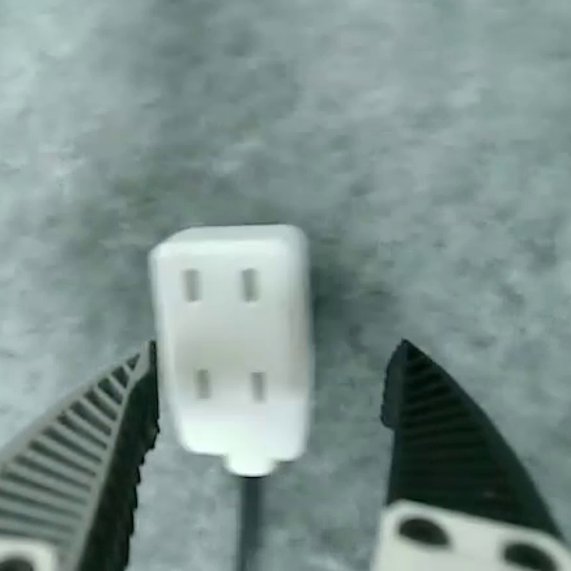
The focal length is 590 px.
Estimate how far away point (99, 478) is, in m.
0.087
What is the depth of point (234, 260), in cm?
11.1
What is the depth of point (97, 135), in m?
0.149
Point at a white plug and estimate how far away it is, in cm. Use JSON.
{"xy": [230, 286], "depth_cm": 11.3}
